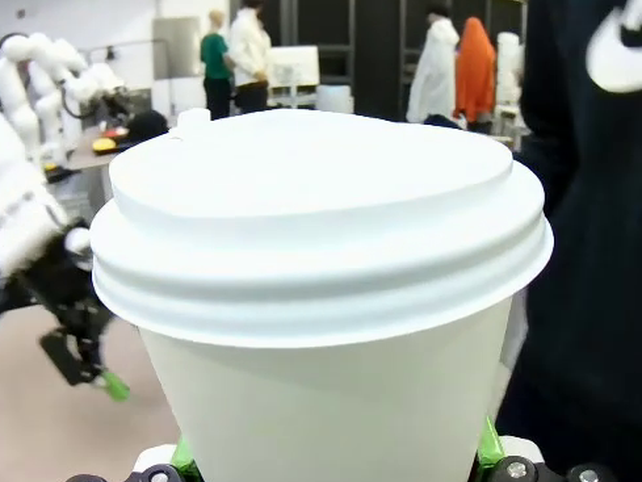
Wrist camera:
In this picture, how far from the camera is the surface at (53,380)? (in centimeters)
Estimated at 59.3 cm.

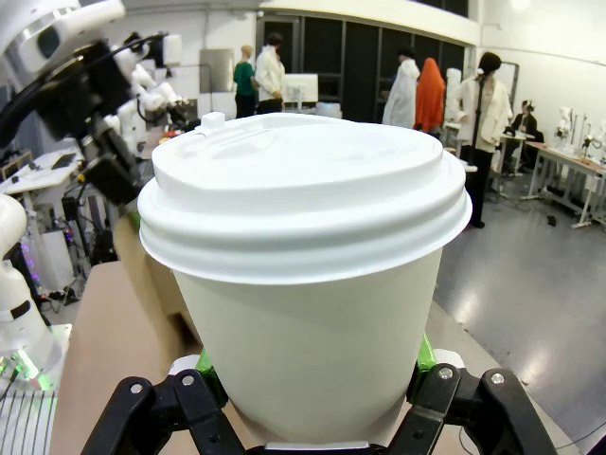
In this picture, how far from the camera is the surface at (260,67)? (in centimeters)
Estimated at 361.8 cm.

